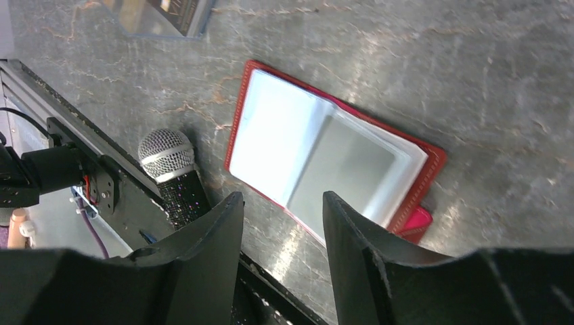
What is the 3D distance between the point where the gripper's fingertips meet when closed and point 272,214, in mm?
118

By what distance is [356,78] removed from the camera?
7.48 inches

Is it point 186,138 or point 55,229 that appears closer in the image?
point 186,138

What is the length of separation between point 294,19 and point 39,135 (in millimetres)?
563

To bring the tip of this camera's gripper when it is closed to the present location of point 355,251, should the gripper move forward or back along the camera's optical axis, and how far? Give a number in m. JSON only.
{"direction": "back", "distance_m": 0.068}

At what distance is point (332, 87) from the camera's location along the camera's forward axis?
20.1cm

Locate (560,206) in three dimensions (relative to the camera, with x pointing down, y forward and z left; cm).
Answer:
(2.2, 14.9, -14.1)

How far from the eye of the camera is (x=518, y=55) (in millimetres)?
143

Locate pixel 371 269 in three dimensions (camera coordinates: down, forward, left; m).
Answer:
(0.024, 0.067, -0.020)

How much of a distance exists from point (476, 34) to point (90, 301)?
0.188m

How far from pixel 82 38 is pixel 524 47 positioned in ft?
1.485

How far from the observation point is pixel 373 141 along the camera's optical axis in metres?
0.179

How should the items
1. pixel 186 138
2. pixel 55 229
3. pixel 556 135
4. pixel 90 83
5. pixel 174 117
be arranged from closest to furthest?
pixel 556 135
pixel 186 138
pixel 174 117
pixel 90 83
pixel 55 229

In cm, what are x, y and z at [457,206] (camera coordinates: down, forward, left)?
(2.6, 17.6, -10.4)

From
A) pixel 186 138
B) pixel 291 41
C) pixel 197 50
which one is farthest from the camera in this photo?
pixel 186 138

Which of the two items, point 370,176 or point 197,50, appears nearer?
point 370,176

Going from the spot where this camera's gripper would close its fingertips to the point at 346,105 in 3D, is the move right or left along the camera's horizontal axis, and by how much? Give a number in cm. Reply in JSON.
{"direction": "right", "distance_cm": 4.2}

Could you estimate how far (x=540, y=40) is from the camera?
137 mm

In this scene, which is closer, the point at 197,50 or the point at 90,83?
the point at 197,50

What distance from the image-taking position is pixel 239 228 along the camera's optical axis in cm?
13.3

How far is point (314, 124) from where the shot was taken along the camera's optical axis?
204 millimetres

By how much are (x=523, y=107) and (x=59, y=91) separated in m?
0.563

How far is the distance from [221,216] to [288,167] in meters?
0.124

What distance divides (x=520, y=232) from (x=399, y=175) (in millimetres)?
72

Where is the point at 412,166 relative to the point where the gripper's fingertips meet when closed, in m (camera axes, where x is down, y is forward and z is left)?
(-0.016, 0.020, -0.075)

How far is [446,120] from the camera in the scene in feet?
0.550

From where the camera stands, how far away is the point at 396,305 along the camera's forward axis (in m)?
0.056
